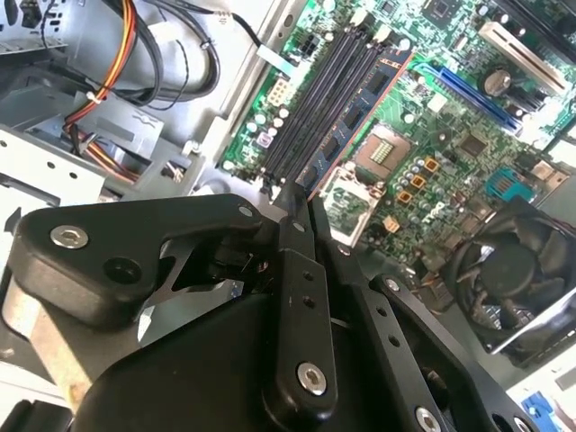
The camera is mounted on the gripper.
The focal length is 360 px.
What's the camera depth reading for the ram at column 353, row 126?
0.151 m

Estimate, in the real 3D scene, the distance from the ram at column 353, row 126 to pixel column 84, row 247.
0.115 m

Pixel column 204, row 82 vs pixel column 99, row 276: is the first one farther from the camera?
Yes

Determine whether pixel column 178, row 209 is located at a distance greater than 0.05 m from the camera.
Yes

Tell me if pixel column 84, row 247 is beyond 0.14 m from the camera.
No

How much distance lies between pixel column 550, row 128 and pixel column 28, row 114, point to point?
0.409 m

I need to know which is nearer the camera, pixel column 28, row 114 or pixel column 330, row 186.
Pixel column 28, row 114

